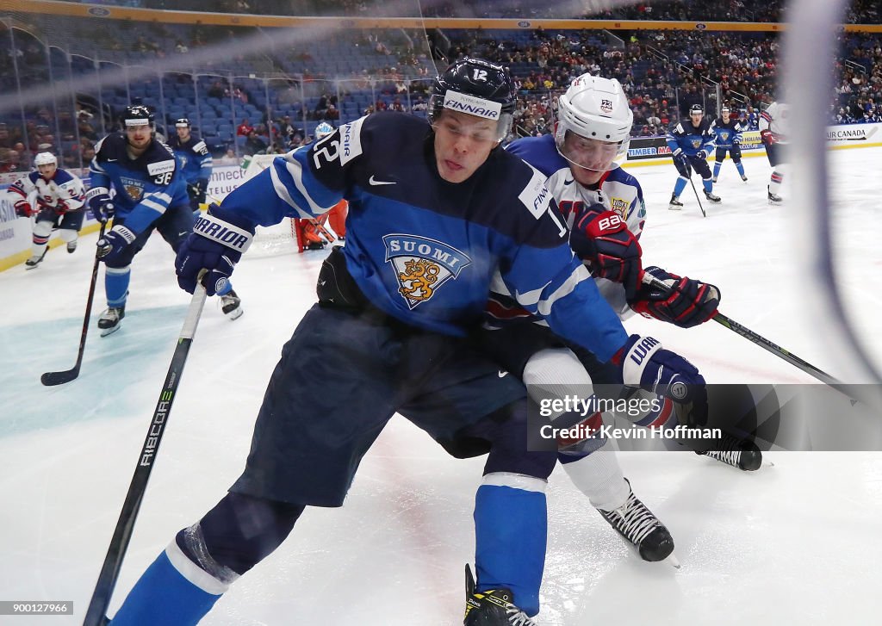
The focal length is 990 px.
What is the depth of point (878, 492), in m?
3.009
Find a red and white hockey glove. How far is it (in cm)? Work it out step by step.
Location: (608, 247)
Endpoints: (581, 209), (637, 288)
Size in the image = √((637 - 581)² + (288 - 209)²) = 97 px
Actual size ≈ 28.8 cm
Distance = focal length · actual size / size in the image = 990 · 28.8 / 97 = 293.9 cm
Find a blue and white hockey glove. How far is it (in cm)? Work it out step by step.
Location: (663, 374)
Endpoints: (622, 346), (706, 405)
Size in the image = √((706 - 622)² + (405 - 346)²) = 103 px
Actual size ≈ 26.2 cm
Distance = focal length · actual size / size in the image = 990 · 26.2 / 103 = 251.8 cm
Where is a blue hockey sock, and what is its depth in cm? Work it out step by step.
Location: (512, 537)
Endpoints: (506, 474), (527, 615)
Size in the image = √((527 - 506)² + (615 - 474)²) = 143 px
Actual size ≈ 33.4 cm
Distance = focal length · actual size / size in the image = 990 · 33.4 / 143 = 231.2 cm
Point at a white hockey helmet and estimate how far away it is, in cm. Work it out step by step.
Location: (594, 119)
Endpoints: (590, 74), (598, 170)
Size in the image = √((598 - 590)² + (170 - 74)²) = 96 px
Actual size ≈ 28.9 cm
Distance = focal length · actual size / size in the image = 990 · 28.9 / 96 = 298.0 cm
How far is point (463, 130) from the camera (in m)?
2.415
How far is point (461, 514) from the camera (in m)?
3.089
